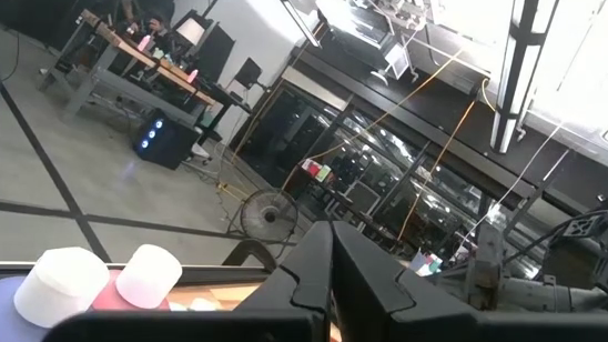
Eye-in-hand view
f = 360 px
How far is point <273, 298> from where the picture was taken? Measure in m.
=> Approximately 0.061 metres.
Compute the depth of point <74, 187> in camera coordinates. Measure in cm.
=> 216.5 centimetres from the camera.
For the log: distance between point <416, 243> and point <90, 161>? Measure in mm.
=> ~3133 millimetres
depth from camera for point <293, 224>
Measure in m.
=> Somewhere near 3.455 metres.
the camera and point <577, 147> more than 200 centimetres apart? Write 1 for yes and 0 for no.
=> 1
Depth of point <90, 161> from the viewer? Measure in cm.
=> It's about 258.7 centimetres away.
